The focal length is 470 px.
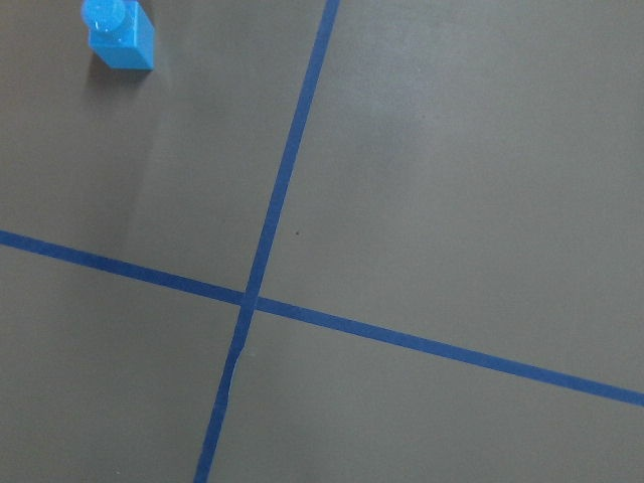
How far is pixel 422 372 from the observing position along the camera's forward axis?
34.9cm

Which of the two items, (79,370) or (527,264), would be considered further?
(527,264)

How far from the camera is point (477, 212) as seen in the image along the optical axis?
1.164ft

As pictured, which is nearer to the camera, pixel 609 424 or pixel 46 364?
pixel 46 364

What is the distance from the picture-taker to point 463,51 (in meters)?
0.36

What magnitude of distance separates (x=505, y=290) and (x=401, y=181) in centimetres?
11.5

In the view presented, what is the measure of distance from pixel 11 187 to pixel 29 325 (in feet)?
0.33

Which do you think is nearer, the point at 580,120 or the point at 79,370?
the point at 79,370

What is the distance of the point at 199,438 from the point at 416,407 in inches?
6.31

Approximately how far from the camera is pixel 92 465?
0.33 meters

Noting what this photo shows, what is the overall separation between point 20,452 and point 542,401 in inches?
15.12

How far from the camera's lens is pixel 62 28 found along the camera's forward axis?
13.32 inches

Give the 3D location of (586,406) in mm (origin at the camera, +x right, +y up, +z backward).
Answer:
(202, -128, -357)

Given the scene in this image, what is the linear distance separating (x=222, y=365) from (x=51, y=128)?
0.694 ft

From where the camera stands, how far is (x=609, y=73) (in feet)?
1.20

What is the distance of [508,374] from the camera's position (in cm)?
35.3

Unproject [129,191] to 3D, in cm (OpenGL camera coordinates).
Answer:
(-14.1, 3.5, -33.8)

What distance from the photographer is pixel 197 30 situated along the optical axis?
1.130ft

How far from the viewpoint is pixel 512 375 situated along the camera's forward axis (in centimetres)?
35.4

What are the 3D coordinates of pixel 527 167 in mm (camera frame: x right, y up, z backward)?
(157, 56, -358)

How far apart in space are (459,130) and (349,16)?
120 millimetres
